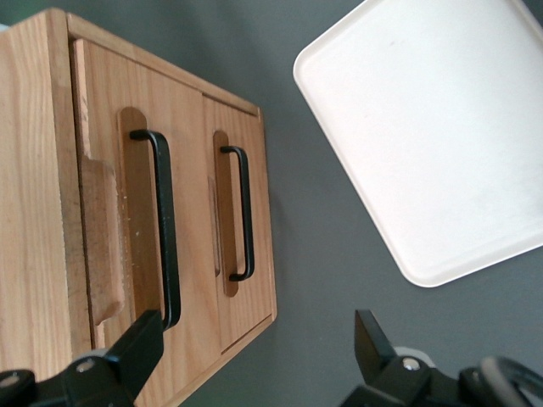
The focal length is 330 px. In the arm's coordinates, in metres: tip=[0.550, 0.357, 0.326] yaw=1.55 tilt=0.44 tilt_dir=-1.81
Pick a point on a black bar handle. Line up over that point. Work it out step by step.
Black bar handle: pixel (226, 148)
Going straight down, the gripper lands at: (369, 231)
Gap right in the image ≈ -0.151 m
Gap up in the image ≈ 0.113 m
Image right, in the arm's axes = (cos(yaw), sin(yaw)) = (cos(1.55), sin(1.55)) = (0.021, 1.000)
Image up, in the arm's axes = (-sin(yaw), cos(yaw)) = (-1.000, 0.021)
Move = gap right × image right + gap up × image up = -0.151 × (0.021, 1.000) + 0.113 × (-1.000, 0.021) = (-0.116, -0.149) m
Goal = tip + move = (0.550, 0.357) + (-0.116, -0.149) = (0.434, 0.208) m
Distance to move = √((-0.116)² + (-0.149)²) = 0.189 m
Lined up already (within 0.02 m)? 0.189 ≥ 0.02, so no
